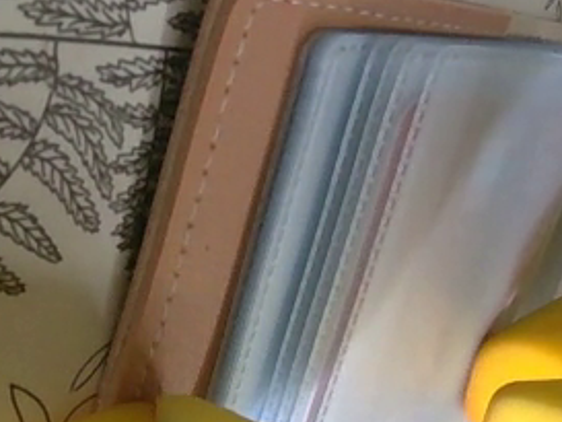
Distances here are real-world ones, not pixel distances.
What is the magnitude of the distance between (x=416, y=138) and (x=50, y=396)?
52mm

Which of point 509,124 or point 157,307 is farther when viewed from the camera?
point 509,124

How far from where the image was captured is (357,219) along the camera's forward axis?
0.098 meters

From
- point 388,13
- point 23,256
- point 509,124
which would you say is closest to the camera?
point 23,256

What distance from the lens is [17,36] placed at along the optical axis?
0.064 meters

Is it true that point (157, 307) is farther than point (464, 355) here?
No

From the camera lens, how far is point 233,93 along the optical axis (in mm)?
79

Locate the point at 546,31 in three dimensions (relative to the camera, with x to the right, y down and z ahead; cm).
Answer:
(4.2, -2.9, 13.6)

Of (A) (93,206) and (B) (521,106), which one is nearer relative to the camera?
(A) (93,206)

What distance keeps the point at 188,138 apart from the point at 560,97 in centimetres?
6.7

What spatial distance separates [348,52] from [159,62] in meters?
0.020

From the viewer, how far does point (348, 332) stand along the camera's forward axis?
0.356ft

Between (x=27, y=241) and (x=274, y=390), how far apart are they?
4.2 cm

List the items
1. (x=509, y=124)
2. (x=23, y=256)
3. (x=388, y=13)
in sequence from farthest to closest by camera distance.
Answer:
(x=509, y=124) → (x=388, y=13) → (x=23, y=256)

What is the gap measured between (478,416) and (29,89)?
108 mm

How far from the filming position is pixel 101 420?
84mm

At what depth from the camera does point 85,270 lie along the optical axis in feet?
0.266

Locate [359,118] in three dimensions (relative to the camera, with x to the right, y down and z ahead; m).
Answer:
(0.008, -0.010, 0.090)

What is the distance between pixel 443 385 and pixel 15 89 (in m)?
0.097

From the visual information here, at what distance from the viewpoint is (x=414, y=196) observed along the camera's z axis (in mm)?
105

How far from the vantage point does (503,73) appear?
0.355 feet

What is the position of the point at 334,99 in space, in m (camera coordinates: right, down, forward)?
(0.005, -0.012, 0.087)

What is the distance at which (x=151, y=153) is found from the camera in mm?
82
